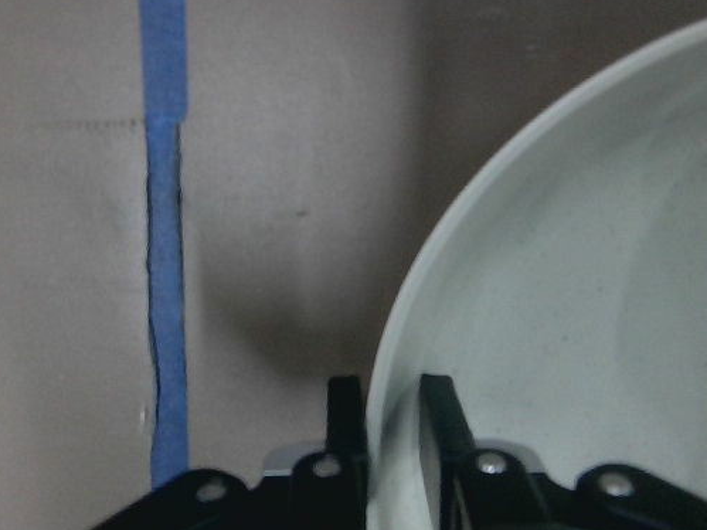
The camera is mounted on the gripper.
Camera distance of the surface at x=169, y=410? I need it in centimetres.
17cm
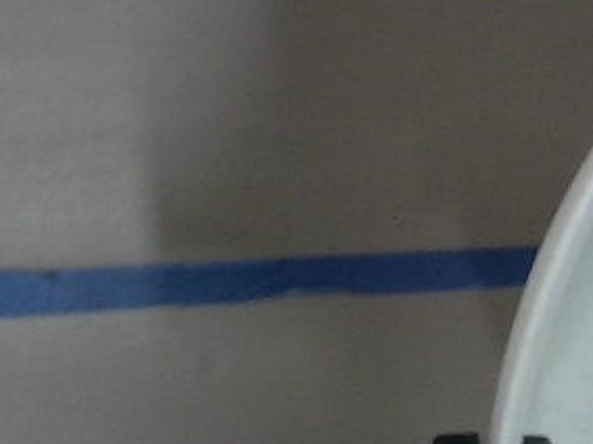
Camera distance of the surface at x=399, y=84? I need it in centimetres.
22cm
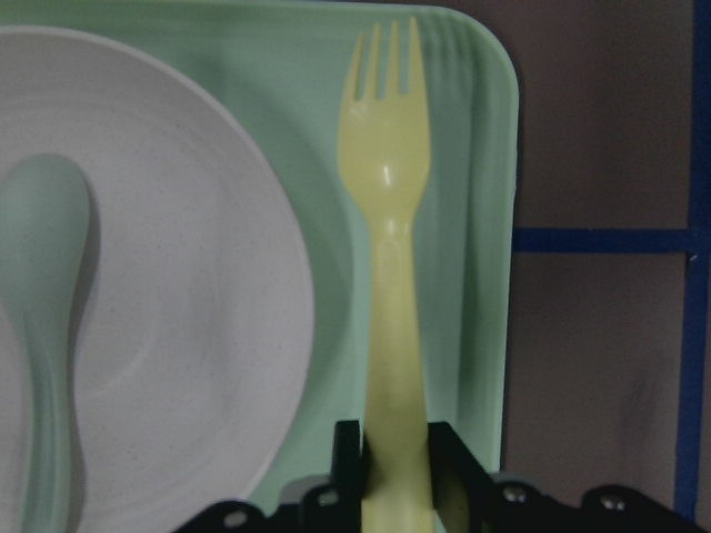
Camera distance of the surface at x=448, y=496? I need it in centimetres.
13cm
